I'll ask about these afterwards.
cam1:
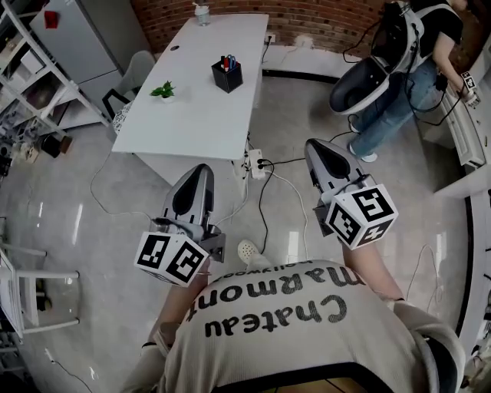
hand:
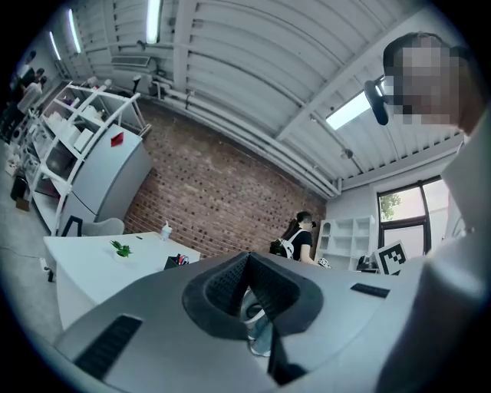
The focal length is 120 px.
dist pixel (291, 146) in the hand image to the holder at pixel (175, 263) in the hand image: 2.4 meters
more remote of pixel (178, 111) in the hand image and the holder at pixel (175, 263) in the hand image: pixel (178, 111) in the hand image
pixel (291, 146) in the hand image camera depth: 2.1 meters
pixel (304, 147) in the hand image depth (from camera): 2.0 meters
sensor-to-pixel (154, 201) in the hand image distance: 1.3 meters
